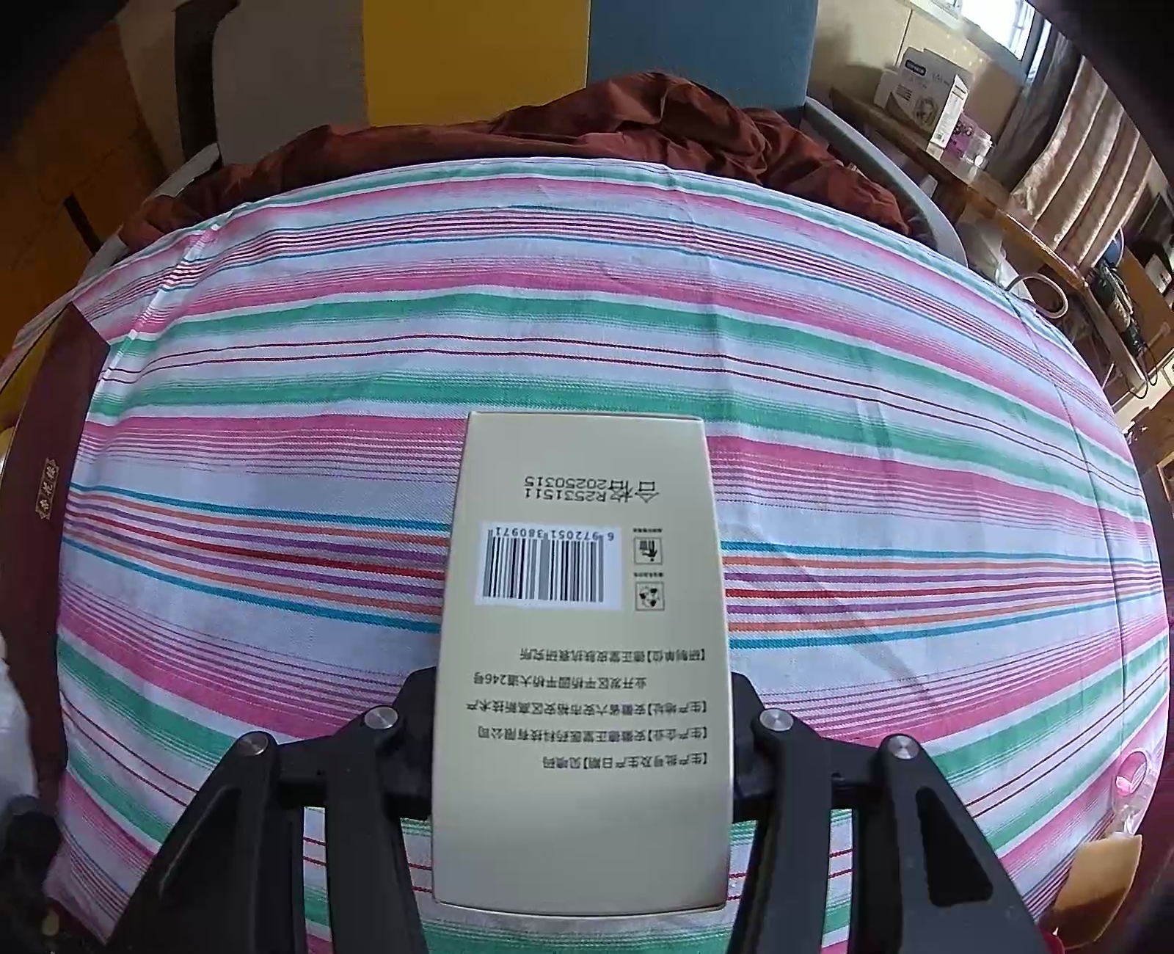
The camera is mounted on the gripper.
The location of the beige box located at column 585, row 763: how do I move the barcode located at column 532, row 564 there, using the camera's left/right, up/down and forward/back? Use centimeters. 0.9 centimetres right, then 3.1 centimetres down, then 1.5 centimetres back
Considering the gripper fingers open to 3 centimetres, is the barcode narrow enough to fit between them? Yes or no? yes
